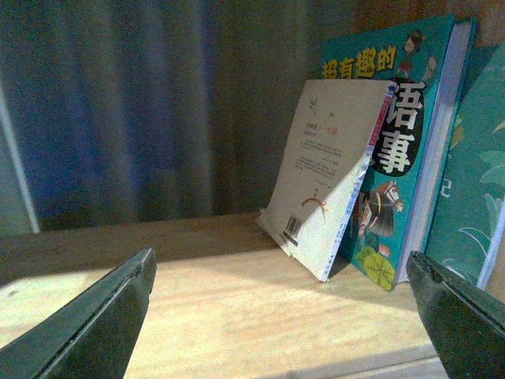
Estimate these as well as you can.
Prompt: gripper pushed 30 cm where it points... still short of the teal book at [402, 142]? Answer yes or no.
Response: no

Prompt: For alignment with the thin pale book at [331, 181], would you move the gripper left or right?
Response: I'm going with right.

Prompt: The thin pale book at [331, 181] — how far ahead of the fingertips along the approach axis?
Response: Approx. 21.2 cm.

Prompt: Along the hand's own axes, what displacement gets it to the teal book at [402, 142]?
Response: You'd move 12.4 cm right, 3.0 cm down and 18.5 cm forward.

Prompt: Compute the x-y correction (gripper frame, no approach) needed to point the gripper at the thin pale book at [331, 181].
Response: Move 7.4 cm right and 8.4 cm down.

